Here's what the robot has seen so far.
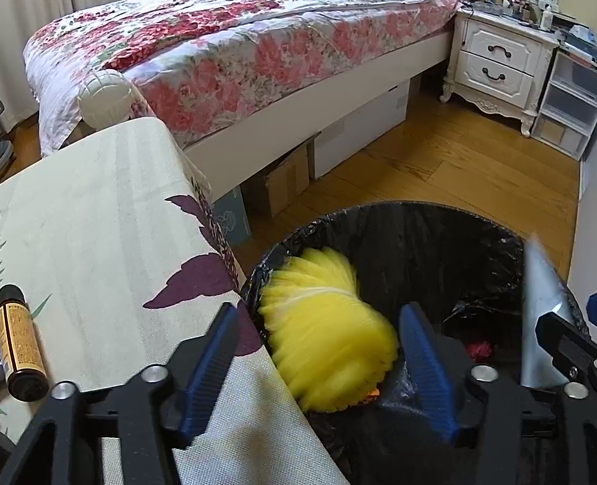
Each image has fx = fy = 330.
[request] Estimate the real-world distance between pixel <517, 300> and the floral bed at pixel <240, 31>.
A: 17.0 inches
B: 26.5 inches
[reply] B
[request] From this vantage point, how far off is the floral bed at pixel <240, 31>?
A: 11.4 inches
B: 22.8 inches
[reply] B
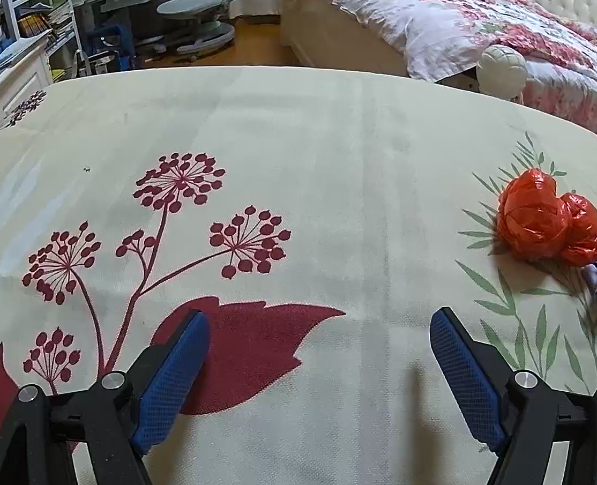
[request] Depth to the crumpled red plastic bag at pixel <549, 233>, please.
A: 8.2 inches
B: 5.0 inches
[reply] B
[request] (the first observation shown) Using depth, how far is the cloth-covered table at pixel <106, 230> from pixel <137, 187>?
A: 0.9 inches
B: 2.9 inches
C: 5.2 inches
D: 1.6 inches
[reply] D
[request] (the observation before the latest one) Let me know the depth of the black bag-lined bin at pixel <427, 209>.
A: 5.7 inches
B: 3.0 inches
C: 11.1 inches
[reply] C
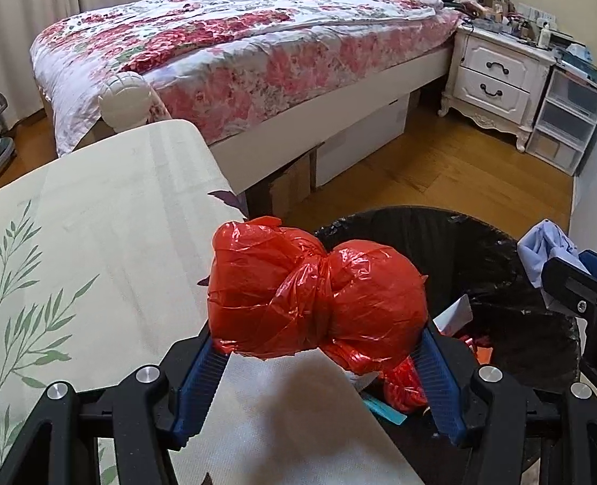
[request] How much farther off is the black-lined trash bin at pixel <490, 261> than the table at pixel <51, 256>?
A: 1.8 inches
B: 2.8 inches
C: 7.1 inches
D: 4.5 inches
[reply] D
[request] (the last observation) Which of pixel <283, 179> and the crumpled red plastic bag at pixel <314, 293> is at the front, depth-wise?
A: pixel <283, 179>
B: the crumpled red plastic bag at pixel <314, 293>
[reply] B
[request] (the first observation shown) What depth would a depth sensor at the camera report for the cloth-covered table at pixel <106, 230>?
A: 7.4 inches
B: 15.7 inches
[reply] A
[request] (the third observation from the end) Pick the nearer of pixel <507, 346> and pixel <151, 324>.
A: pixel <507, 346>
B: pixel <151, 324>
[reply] B
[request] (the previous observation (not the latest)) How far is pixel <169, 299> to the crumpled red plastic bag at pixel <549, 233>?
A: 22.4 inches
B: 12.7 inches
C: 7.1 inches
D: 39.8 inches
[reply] C
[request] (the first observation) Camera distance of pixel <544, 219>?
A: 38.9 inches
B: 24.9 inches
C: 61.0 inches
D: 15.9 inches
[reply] A
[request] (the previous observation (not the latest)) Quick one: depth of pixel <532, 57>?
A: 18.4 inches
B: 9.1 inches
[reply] A
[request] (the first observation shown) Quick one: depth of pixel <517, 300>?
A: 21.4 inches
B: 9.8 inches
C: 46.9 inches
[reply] B
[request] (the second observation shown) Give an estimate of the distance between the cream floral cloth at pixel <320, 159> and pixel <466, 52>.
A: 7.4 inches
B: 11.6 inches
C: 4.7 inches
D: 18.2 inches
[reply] D
